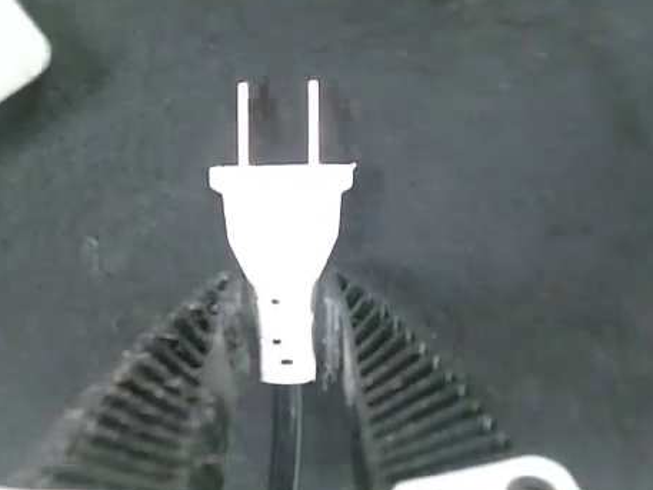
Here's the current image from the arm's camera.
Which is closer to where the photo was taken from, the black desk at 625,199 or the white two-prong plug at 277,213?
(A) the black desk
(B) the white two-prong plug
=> (B)
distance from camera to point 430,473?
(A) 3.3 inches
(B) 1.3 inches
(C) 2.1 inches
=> (A)
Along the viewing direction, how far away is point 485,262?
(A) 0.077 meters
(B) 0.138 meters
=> (B)
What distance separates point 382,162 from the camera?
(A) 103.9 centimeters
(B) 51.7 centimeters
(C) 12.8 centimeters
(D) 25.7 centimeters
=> (C)
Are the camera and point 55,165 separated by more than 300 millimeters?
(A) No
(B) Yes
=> (A)
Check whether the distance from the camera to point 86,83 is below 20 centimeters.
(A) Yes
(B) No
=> (A)
